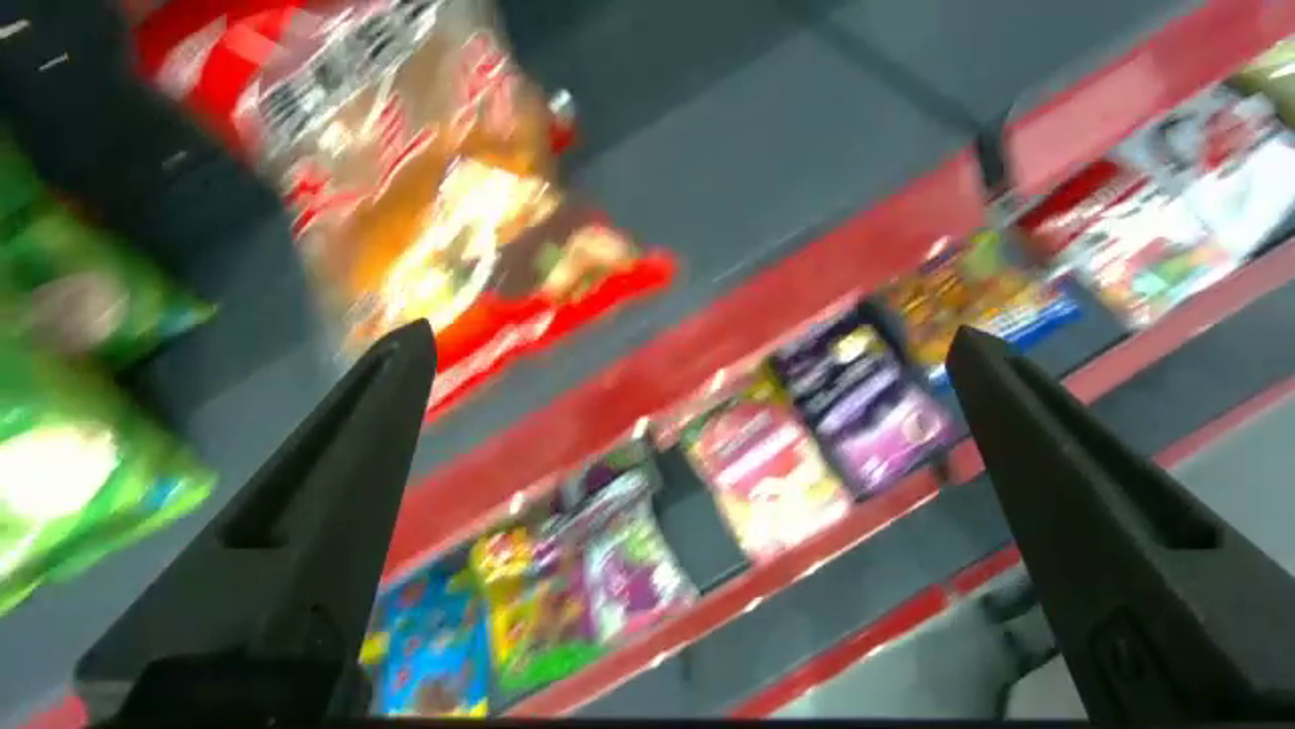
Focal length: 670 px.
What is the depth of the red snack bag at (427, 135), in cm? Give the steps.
Physical size ~ 13.8 cm
Edges: (296, 228), (516, 73)
Size in the image = sqrt((516 - 296)**2 + (228 - 73)**2) = 269 px
Distance from the camera = focal length * physical size / size in the image = 670 * 13.8 / 269 = 34.4 cm
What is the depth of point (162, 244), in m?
0.486
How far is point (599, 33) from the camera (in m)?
0.473
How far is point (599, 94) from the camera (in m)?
0.438
